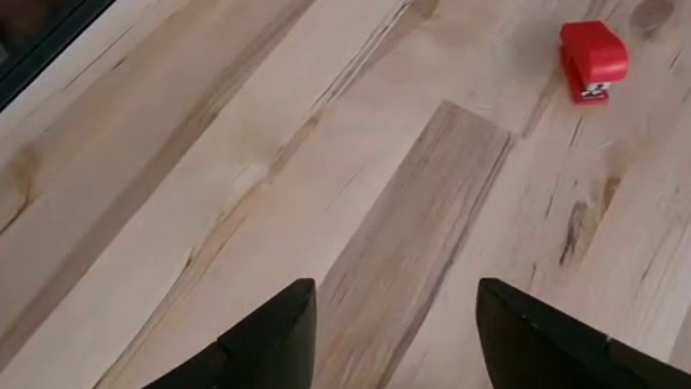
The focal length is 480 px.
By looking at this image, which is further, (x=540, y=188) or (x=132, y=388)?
(x=540, y=188)

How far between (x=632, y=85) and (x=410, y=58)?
10.8 centimetres

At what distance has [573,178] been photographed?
0.695 feet

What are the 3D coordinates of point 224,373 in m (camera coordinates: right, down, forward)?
(-0.016, 0.024, 0.064)

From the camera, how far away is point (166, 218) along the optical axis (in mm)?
214

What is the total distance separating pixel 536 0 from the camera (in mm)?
253

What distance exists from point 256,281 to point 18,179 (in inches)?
4.96

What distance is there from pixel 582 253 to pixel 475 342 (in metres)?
0.06

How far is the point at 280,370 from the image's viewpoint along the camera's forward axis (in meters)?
0.07

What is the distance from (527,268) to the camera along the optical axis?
7.74 inches

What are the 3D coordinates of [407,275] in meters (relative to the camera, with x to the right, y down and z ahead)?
(0.026, 0.034, 0.198)

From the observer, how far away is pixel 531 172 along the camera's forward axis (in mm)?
214

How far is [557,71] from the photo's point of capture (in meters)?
0.23

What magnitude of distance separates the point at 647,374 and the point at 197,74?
23.2 centimetres

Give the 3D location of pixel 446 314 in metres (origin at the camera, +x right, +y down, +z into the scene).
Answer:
(0.041, 0.049, 0.191)

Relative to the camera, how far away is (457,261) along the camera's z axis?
19.9 cm

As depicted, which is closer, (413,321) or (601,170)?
(413,321)

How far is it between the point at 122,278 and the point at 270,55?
0.13 metres

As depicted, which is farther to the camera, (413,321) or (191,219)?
(191,219)

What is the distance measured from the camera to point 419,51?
0.798 ft

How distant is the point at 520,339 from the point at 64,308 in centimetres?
19.1
